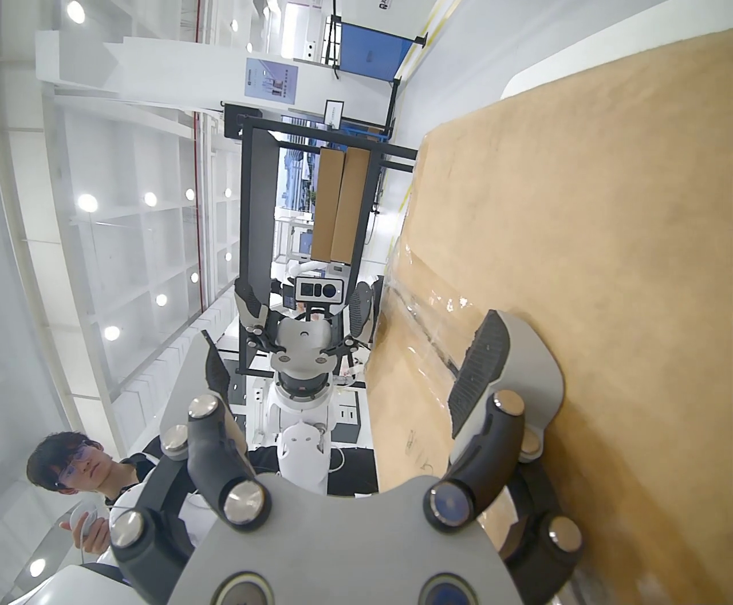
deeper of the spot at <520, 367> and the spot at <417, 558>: The spot at <520, 367>
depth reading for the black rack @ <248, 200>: 29 in
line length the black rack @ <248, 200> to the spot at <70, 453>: 39 in
